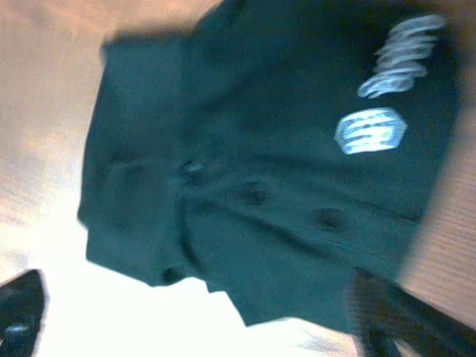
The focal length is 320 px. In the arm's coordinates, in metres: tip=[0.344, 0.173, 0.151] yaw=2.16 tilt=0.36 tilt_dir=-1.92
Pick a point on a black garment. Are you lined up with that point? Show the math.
Black garment: pixel (231, 201)
Where the gripper would land: (233, 207)
Gap right in the image ≈ -0.001 m
Gap up in the image ≈ 0.003 m
Image right, in the arm's axes = (cos(yaw), sin(yaw)) = (cos(2.16), sin(2.16)) = (-0.556, 0.831)
Image up, in the arm's axes = (-sin(yaw), cos(yaw)) = (-0.831, -0.556)
Move = gap right × image right + gap up × image up = -0.001 × (-0.556, 0.831) + 0.003 × (-0.831, -0.556) = (-0.002, -0.002) m
Target = tip + move = (0.344, 0.173) + (-0.002, -0.002) = (0.342, 0.171) m
Distance to move = √((-0.002)² + (-0.002)²) = 0.003 m
Lined up (within 0.02 m)? 0.003 < 0.02, so yes
